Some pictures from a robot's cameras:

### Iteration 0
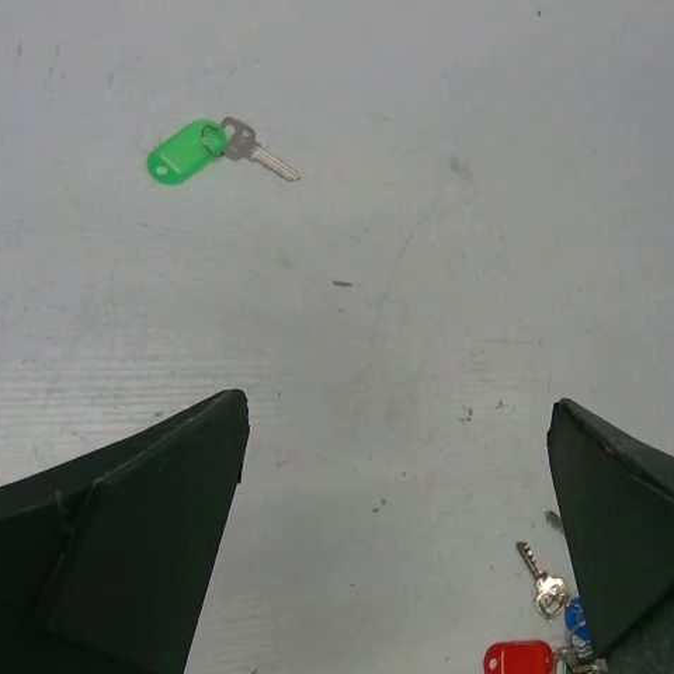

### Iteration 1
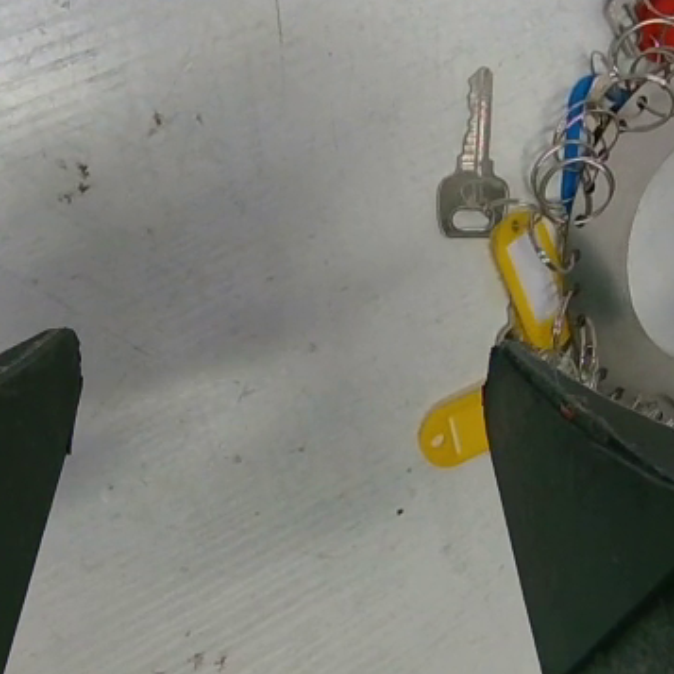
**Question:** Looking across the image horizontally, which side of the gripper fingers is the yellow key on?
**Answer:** right

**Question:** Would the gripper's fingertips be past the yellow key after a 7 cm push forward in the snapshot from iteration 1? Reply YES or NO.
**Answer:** YES

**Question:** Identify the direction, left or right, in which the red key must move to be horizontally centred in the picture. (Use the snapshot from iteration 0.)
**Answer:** left

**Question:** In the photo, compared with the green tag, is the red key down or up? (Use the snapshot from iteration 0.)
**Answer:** down

